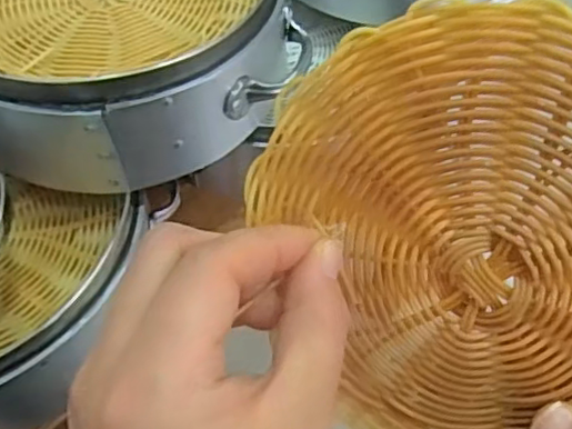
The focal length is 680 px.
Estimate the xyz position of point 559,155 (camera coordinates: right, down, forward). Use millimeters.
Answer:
(80, -17, 191)

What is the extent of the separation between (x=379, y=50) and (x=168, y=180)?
0.790 feet

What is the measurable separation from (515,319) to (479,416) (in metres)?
0.05

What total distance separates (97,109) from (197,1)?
0.322ft

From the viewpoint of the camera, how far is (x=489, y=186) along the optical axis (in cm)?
20.5

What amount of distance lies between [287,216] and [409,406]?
0.08 m

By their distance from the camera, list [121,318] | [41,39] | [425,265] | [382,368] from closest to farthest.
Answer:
1. [121,318]
2. [425,265]
3. [382,368]
4. [41,39]

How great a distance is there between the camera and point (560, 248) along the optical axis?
202mm

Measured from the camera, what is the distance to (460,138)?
0.672 ft

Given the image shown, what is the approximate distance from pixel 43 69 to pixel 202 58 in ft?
0.28

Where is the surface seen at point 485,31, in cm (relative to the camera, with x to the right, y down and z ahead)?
(5.8, -5.3, 18.9)

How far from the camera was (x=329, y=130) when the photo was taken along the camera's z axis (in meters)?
0.22

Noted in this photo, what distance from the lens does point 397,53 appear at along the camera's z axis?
20.5cm

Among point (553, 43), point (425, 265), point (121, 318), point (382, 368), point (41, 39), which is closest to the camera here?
point (553, 43)

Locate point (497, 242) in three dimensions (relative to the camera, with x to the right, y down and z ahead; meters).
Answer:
(0.067, 0.009, 0.210)

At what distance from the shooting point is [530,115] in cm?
19.1

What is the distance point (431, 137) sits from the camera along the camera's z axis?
0.686ft

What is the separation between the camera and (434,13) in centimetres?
19.5

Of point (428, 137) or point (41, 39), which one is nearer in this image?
point (428, 137)

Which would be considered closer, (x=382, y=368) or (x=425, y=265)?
(x=425, y=265)

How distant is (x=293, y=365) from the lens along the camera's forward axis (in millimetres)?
206

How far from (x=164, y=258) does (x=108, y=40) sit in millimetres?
199

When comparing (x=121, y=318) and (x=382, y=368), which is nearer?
(x=121, y=318)
